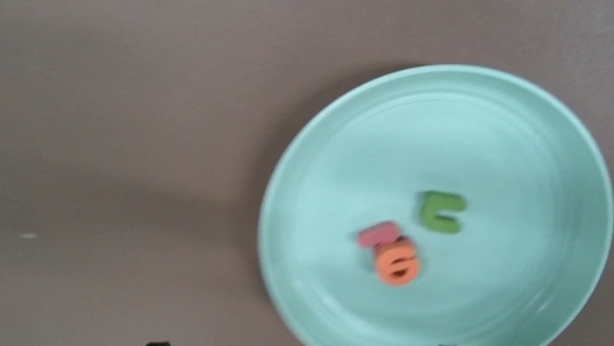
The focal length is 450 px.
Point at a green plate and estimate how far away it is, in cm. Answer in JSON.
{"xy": [312, 294], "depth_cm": 28.2}
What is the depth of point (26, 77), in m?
0.25
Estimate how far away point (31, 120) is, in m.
0.26
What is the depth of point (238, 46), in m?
0.24
